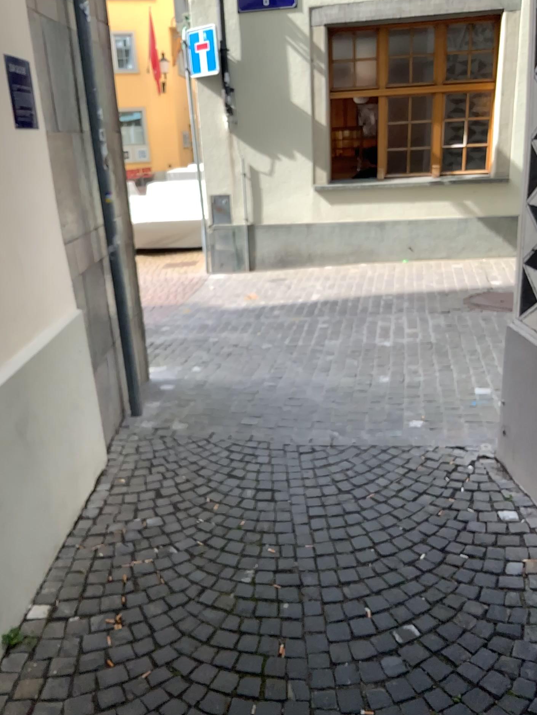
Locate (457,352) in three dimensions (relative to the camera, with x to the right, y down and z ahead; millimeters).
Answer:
(1506, -41, 4925)

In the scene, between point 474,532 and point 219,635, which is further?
point 474,532

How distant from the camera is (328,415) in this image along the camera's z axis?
3.96 m

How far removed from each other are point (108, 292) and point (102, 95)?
1118mm

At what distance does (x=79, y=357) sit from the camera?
10.1 ft

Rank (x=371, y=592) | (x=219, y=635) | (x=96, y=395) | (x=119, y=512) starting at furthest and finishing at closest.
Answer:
(x=96, y=395) → (x=119, y=512) → (x=371, y=592) → (x=219, y=635)

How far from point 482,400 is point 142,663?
2.80m

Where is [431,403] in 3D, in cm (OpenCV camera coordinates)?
(106, 30, 401)

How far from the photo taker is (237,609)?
2.25 metres

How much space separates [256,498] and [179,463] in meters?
0.57

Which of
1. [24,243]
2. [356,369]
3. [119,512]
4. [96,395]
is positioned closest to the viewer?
[24,243]

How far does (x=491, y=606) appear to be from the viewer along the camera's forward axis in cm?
218

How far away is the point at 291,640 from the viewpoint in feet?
6.89

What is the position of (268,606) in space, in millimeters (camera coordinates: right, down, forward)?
(-1, 912, 2261)

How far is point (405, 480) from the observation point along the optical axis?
3094 millimetres

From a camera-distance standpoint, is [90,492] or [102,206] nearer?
[90,492]

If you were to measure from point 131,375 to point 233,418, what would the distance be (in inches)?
31.4

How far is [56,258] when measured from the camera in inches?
113

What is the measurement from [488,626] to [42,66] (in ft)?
9.68

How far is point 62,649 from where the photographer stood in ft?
6.75

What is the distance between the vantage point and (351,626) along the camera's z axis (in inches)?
84.9

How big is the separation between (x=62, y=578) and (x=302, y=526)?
3.37 feet
